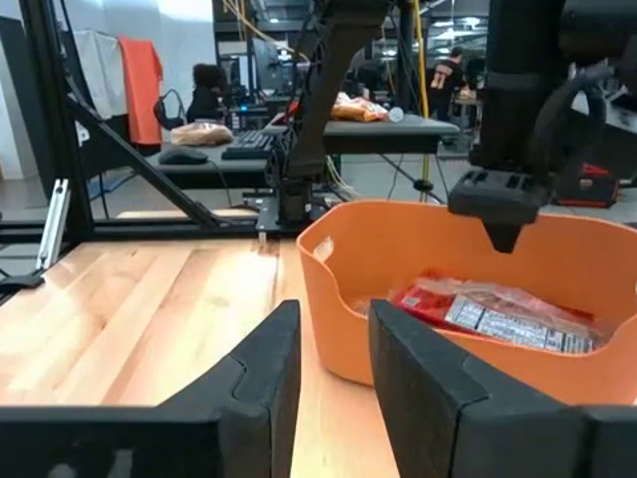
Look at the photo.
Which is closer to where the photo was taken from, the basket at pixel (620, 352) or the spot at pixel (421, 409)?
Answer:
the spot at pixel (421, 409)
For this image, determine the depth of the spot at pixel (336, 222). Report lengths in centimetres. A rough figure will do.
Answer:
around 46 centimetres
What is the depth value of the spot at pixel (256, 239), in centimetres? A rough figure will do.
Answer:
around 73 centimetres
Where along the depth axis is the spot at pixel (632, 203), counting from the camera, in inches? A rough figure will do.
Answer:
around 148 inches
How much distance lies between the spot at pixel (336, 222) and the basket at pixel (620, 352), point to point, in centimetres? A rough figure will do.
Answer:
around 26 centimetres
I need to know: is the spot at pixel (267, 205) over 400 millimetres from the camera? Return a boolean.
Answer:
true
